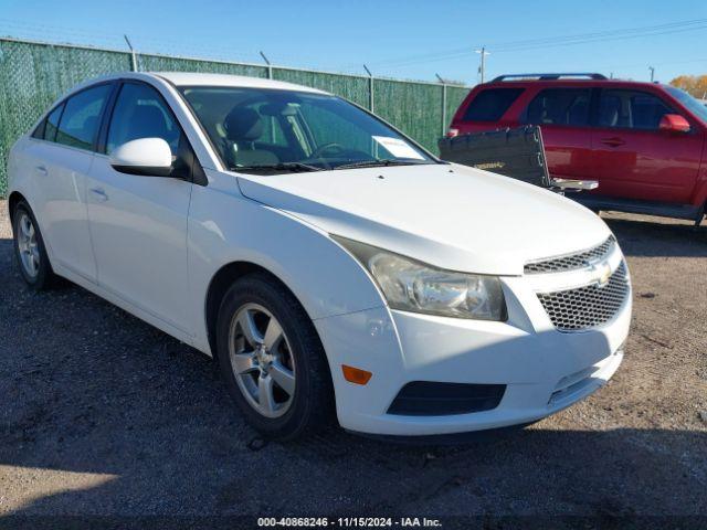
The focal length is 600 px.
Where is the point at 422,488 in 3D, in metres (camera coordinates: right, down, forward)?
(0.29, 0.93, 2.51)

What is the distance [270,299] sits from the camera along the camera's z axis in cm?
254

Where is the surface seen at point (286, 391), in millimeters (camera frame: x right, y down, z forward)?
(-294, 556, 2645)

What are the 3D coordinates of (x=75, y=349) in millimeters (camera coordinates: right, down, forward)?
(-1779, 541, 3855)

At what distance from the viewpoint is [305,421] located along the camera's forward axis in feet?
8.34

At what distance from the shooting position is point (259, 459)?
8.85 feet

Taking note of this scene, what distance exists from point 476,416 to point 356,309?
0.64 meters

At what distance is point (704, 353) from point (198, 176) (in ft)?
10.9

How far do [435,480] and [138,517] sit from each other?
47.5 inches

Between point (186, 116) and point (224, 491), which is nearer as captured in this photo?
point (224, 491)

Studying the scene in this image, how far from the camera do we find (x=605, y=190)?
7613 millimetres

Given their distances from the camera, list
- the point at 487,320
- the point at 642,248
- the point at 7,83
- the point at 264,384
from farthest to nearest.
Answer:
1. the point at 7,83
2. the point at 642,248
3. the point at 264,384
4. the point at 487,320

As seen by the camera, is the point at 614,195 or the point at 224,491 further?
the point at 614,195

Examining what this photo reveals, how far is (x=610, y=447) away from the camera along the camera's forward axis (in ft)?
9.20

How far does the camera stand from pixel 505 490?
250 centimetres

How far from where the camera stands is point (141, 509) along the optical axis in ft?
7.81

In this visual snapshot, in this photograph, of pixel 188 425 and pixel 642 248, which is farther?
pixel 642 248

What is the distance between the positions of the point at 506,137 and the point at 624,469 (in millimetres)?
4404

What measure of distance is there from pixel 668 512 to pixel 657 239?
5.90 meters

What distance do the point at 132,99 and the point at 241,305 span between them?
1.72 m

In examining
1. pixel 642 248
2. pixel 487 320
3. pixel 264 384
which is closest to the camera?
pixel 487 320

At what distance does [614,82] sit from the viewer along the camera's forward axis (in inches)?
302

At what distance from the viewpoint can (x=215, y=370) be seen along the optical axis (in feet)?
11.7
